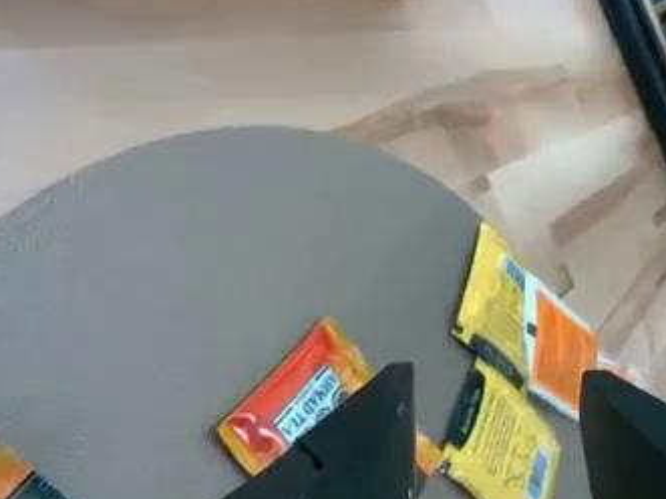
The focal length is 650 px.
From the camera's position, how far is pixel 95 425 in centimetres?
19.1

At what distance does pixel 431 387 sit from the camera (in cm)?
28.2

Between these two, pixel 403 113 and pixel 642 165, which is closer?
pixel 403 113

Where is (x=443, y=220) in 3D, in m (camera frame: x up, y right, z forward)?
(0.015, 0.056, 0.326)

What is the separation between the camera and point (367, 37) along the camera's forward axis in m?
0.334

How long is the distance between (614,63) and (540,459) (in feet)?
1.371

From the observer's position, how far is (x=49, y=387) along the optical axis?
0.187 metres

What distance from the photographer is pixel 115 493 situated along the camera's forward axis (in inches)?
7.40

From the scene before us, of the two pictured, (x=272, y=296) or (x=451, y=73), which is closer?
(x=272, y=296)

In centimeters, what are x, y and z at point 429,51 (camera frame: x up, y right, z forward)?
(11.1, 5.5, 36.7)

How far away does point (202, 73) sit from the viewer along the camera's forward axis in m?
0.259

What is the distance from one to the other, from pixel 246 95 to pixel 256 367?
0.356ft

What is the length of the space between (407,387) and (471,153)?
28.4 cm

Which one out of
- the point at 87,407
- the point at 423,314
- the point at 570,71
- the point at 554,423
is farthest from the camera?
the point at 570,71

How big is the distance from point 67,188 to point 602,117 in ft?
1.415

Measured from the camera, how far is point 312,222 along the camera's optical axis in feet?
0.886

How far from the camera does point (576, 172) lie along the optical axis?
446 millimetres

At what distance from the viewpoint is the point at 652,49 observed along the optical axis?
606 millimetres

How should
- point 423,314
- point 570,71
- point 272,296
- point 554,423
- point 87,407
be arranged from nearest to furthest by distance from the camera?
1. point 87,407
2. point 272,296
3. point 423,314
4. point 554,423
5. point 570,71

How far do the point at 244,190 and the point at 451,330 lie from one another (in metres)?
0.118

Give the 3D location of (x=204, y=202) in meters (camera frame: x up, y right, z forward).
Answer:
(0.016, -0.044, 0.240)

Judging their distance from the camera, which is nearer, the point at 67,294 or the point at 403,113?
the point at 67,294

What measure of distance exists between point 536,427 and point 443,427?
6.5cm
